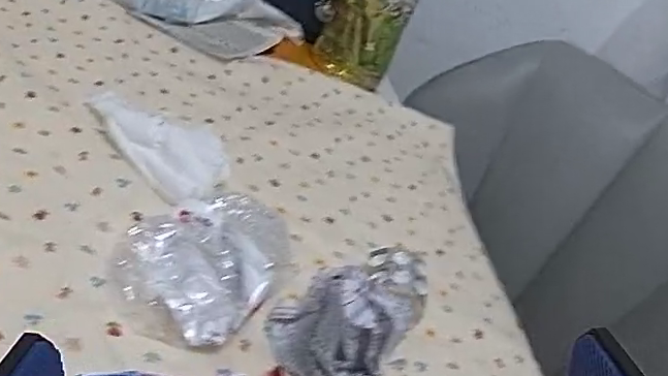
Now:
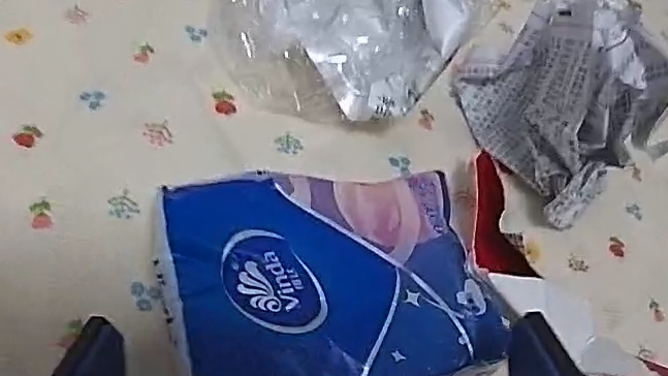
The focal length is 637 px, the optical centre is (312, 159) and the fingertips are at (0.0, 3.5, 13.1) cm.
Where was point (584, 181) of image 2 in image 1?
out of view
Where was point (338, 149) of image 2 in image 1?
[183, 361]
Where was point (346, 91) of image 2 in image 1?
[189, 327]
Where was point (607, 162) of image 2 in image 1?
[363, 373]
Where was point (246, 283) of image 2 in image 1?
out of view
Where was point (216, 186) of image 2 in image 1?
out of view
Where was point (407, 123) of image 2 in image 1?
[230, 347]
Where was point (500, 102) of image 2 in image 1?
[297, 334]
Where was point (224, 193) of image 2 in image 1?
out of view
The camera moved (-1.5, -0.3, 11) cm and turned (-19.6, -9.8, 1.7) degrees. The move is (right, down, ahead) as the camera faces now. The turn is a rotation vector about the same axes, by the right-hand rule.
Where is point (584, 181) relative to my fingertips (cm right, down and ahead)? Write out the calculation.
Match in image 1: out of view, so can't triangulate
Estimated depth ≈ 17.5 cm
Right of the camera ≈ 8.0 cm
Down from the camera ≈ 0.6 cm
From the fingertips = (right, down, depth) - fingertips = (8.0, 0.6, 17.5) - (0.0, 3.5, 13.1) = (8.0, -2.9, 4.4) cm
Between the fingers? no
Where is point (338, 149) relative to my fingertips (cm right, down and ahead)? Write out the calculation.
Match in image 1: (183, 361)
Lens distortion: too large to triangulate
Estimated depth ≈ 17.9 cm
Right of the camera = (x - centre x) · depth / focal length = (338 - 312) · 17.9 / 637 = 0.7 cm
Down from the camera = (y - centre y) · depth / focal length = (149 - 159) · 17.9 / 637 = -0.3 cm
From the fingertips = (right, down, depth) - fingertips = (0.7, -0.3, 17.9) - (0.0, 3.5, 13.1) = (0.7, -3.8, 4.8) cm
Between the fingers? no
